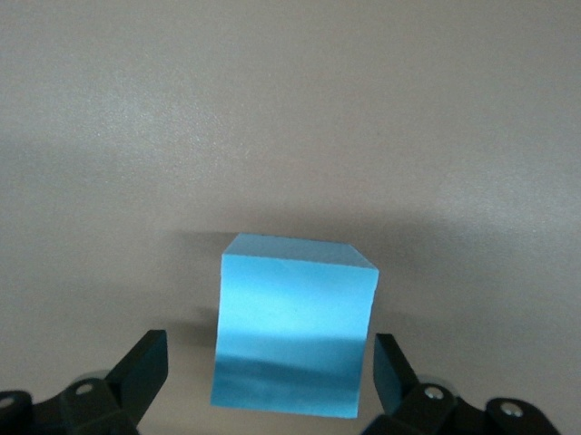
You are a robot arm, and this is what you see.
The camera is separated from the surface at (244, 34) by 180 millimetres.
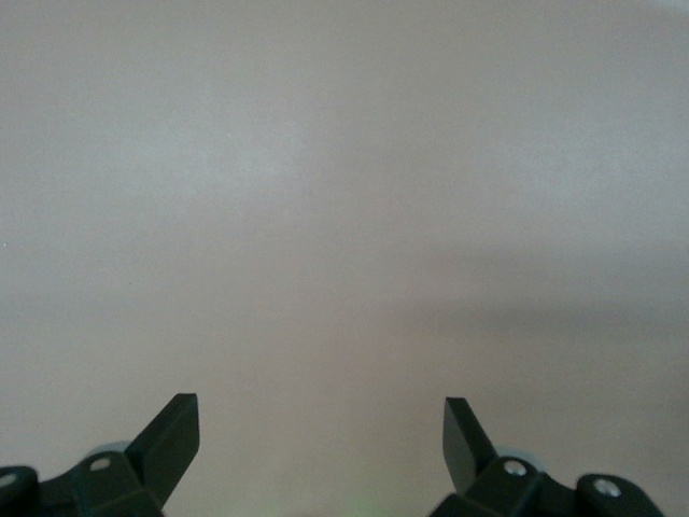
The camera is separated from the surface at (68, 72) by 596 millimetres.
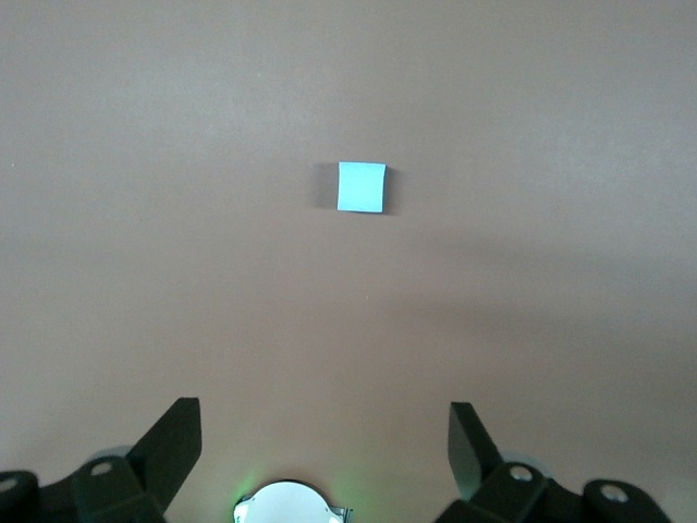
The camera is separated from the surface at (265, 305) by 647 millimetres.
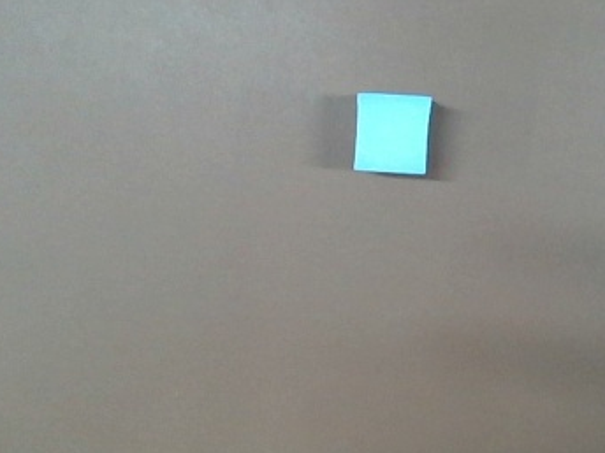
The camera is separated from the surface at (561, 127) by 586 millimetres.
